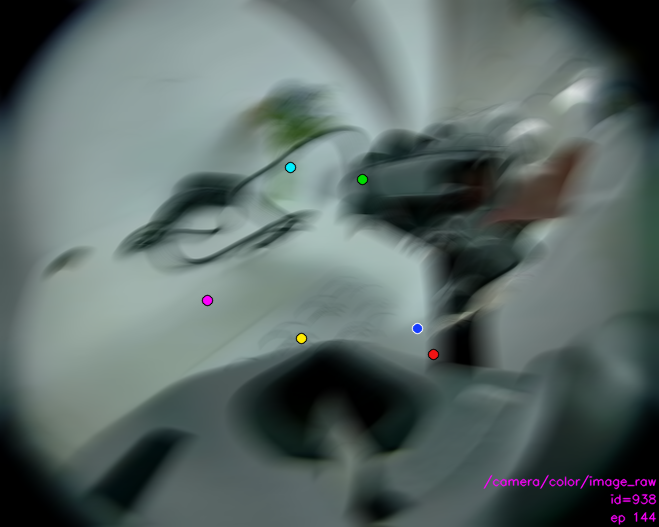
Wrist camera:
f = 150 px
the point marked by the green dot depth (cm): 11.8
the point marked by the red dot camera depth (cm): 16.8
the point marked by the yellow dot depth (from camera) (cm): 11.9
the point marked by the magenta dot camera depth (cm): 14.5
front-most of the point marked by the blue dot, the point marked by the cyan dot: point marked by the blue dot
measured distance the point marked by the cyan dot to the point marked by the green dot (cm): 36.5
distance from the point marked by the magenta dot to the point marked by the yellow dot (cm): 11.8
